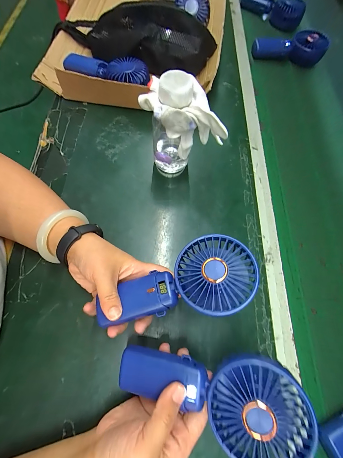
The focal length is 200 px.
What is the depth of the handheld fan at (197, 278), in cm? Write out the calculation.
Edge pixels: (96, 297), (258, 282)
Physical span ≈ 18.8 cm
Span in the image = sqrt((258 - 96)^2 + (297 - 282)^2) = 163 px
Distance from the camera = focal length * physical span / span in the image = 200 * 18.8 / 163 = 23.1 cm
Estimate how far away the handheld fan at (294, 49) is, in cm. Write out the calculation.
Edge pixels: (254, 39), (326, 52)
Physical span ≈ 19.2 cm
Span in the image = sqrt((326 - 254)^2 + (52 - 39)^2) = 73 px
Distance from the camera = focal length * physical span / span in the image = 200 * 19.2 / 73 = 52.6 cm
